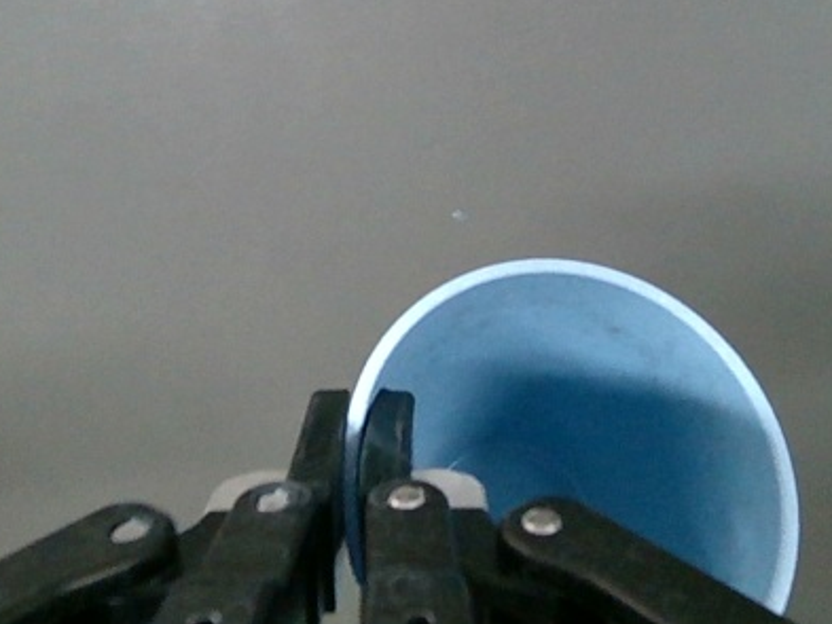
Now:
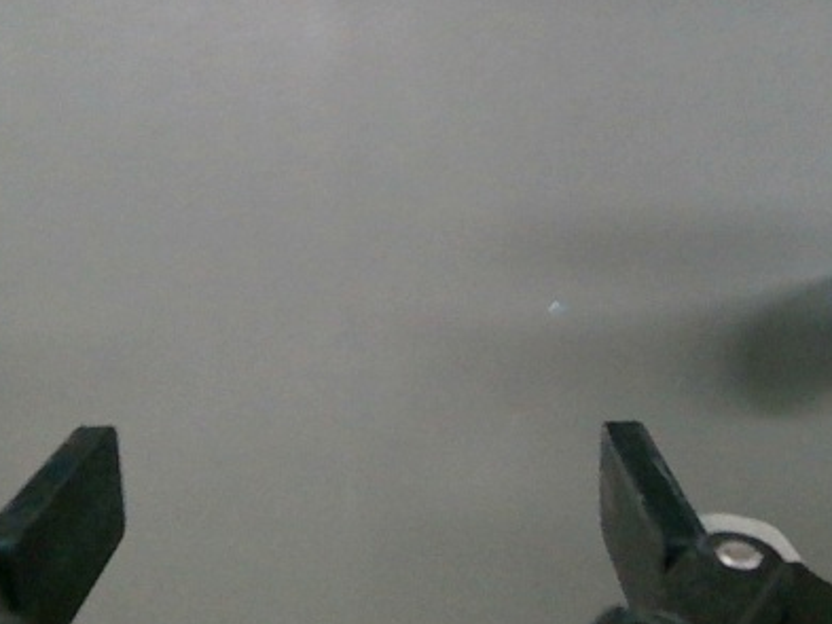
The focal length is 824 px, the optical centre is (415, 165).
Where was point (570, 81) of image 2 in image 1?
[437, 6]
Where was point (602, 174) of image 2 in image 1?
[480, 86]
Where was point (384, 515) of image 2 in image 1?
hidden
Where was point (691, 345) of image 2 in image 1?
[585, 231]
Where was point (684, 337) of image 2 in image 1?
[578, 224]
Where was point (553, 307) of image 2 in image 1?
[456, 214]
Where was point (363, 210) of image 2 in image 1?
[272, 151]
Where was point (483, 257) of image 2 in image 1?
[386, 177]
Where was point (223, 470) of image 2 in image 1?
[188, 405]
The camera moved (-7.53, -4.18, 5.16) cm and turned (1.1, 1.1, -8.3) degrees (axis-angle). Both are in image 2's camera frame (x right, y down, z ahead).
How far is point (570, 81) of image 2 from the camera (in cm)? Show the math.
Match in image 1: (437, 6)
Lens distortion: small
Corrected for the turn = (437, 6) rotated by (-1.1, -1.1, 8.3) degrees = (443, 26)
Parallax in x = 443 - 570 = -127 px
Pixels from centre = 443 - 415 = 28 px
Depth = (focal length × move right - pixels from centre × move ahead) / parallax = (824 × (-7.53) - 28 × 5.16) / (-127) = (-6204.72 - 144.48) / (-127) = -6349.2 / (-127) = 50.0 cm
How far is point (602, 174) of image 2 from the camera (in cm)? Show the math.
Match in image 1: (480, 86)
Lens distortion: small
Corrected for the turn = (480, 86) rotated by (-1.1, -1.1, 8.3) degrees = (474, 111)
Parallax in x = 474 - 602 = -128 px
Pixels from centre = 474 - 415 = 59 px
Depth = (focal length × move right - pixels from centre × move ahead) / parallax = (824 × (-7.53) - 59 × 5.16) / (-128) = (-6204.72 - 304.44) / (-128) = -6509.16 / (-128) = 50.9 cm
